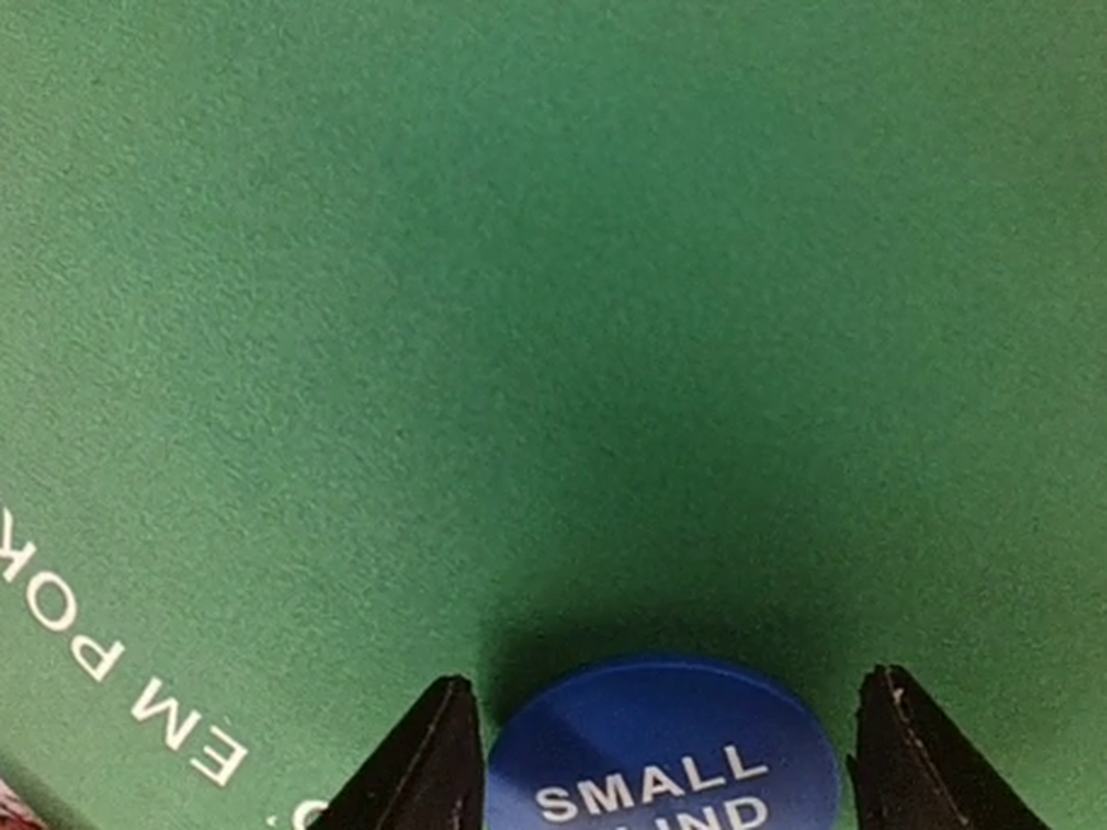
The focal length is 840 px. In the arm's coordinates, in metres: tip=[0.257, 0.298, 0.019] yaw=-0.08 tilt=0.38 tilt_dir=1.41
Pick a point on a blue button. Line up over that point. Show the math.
Blue button: pixel (651, 768)
Spot straight below the gripper: (671, 714)
Error right in the image ≈ -0.002 m
Error up in the image ≈ -0.008 m
Image right, in the arm's axes = (cos(yaw), sin(yaw)) = (cos(-0.08), sin(-0.08)) = (0.997, -0.080)
Image up, in the arm's axes = (-sin(yaw), cos(yaw)) = (0.080, 0.997)
Move = error right * image right + error up * image up = -0.002 * (0.997, -0.080) + (-0.008) * (0.080, 0.997) = (-0.003, -0.008) m
Target = tip + move = (0.257, 0.298) + (-0.003, -0.008) = (0.254, 0.290) m
Length of the move = sqrt((-0.003)^2 + (-0.008)^2) = 0.009 m
Lined up before moving (within 0.02 m)? 0.009 < 0.02, so yes
